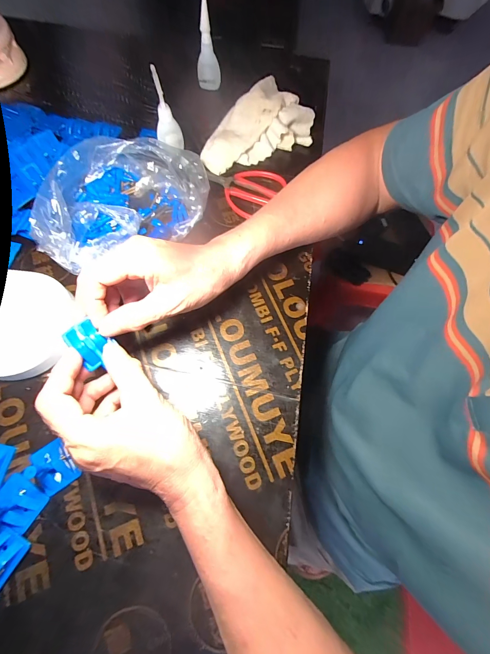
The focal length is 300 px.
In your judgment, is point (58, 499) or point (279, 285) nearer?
point (58, 499)

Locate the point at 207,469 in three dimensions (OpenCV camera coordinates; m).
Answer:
(-0.031, 0.116, 0.243)

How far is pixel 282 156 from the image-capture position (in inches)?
18.03

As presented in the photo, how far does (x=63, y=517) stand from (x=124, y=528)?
59 mm

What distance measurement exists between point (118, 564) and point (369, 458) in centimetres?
26.9

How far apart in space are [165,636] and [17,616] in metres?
0.126

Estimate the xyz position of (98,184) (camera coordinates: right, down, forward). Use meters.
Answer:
(-0.198, -0.194, 0.401)

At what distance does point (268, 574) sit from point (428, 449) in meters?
0.172

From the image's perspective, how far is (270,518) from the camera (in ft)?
0.926

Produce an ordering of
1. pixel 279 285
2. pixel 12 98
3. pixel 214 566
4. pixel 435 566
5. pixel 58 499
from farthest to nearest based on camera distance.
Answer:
pixel 12 98, pixel 279 285, pixel 58 499, pixel 435 566, pixel 214 566

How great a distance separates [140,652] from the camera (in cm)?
24.4

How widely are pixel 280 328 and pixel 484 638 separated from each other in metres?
0.281

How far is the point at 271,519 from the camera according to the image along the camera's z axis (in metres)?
0.282

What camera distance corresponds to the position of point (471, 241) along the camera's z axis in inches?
9.23

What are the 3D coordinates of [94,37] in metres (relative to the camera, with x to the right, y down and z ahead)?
(-0.259, -0.498, 0.507)

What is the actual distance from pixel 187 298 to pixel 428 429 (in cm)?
25.3

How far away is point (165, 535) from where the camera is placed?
0.904 ft

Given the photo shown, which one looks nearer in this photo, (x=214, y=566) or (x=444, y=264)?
(x=214, y=566)

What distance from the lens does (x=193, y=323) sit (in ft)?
1.161

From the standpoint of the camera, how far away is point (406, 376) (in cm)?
30.1

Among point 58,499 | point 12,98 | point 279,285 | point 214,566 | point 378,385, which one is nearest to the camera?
point 214,566

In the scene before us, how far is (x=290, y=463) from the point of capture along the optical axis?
0.302 metres

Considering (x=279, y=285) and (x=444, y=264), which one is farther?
(x=279, y=285)
